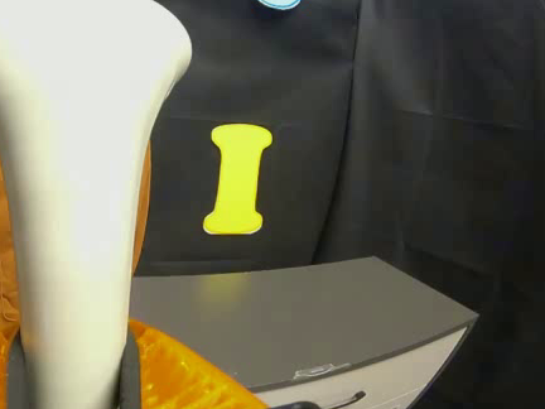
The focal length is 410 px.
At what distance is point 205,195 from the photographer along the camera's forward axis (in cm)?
104.8

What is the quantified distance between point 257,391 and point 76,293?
0.393 metres

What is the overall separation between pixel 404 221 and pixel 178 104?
0.740m

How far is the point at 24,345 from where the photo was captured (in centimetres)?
10.4

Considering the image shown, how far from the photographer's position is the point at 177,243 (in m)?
1.051

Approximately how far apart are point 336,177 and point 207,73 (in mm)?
544

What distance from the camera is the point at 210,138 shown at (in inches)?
39.65

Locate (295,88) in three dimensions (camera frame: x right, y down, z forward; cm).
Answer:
(7.9, -34.9, 110.6)

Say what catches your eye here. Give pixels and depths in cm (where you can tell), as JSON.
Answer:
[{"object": "black cloth wall", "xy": [473, 92]}, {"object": "drawer handle", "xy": [343, 404], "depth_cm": 51.0}, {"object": "grey cabinet", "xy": [309, 326], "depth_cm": 57.2}]

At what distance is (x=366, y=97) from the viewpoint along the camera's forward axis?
1210mm

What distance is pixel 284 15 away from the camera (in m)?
1.023

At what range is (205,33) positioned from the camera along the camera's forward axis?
3.041ft

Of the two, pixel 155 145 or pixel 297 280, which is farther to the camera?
pixel 155 145

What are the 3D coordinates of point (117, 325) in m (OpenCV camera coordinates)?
(-0.043, 0.043, 0.114)

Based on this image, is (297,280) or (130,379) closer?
(130,379)

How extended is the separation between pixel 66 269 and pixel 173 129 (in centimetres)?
89.4

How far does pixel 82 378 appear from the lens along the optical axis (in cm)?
10.5

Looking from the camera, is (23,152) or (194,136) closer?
(23,152)
